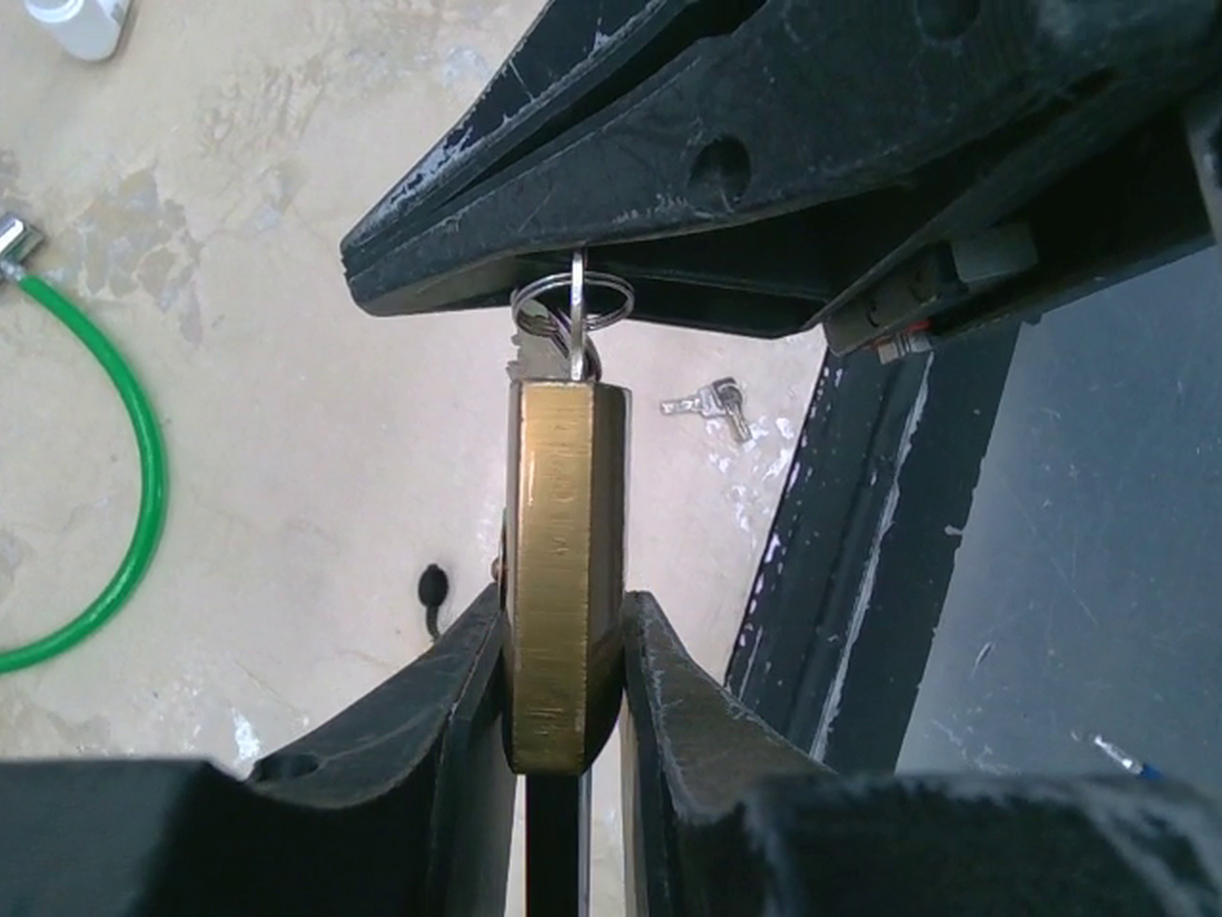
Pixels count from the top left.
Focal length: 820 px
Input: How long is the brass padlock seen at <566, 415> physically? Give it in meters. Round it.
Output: 0.04
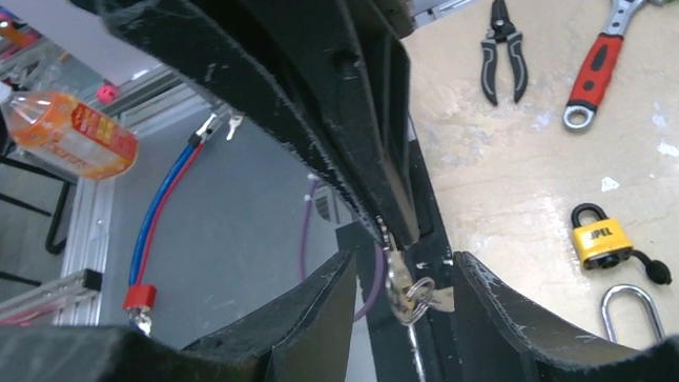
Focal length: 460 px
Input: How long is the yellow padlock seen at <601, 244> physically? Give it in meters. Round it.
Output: 0.07
